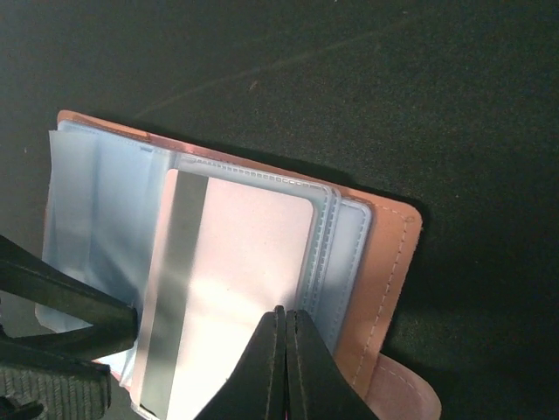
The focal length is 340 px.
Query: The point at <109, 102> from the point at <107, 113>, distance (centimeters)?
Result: ~0.5 centimeters
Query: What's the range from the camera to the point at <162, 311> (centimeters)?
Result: Estimated at 11.8 centimeters.
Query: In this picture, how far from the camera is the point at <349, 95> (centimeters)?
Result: Depth: 9.7 centimeters.
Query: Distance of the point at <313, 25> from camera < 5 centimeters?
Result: nope
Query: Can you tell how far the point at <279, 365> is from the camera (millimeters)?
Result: About 68 millimeters.
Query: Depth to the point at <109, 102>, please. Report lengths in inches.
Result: I'd estimate 5.9 inches.
